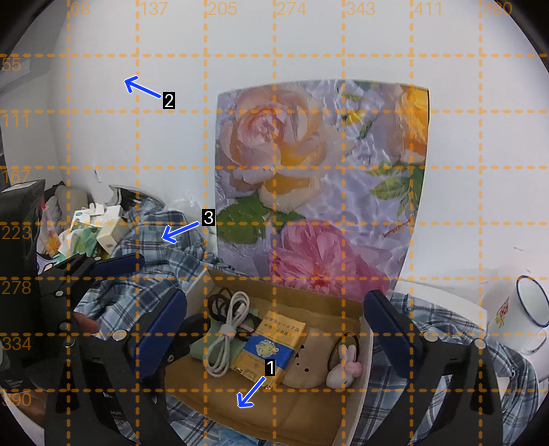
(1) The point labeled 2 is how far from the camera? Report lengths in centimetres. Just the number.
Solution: 37.1
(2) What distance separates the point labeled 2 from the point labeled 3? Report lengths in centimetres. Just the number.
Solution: 45.9
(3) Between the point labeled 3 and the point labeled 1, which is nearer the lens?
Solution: point labeled 1
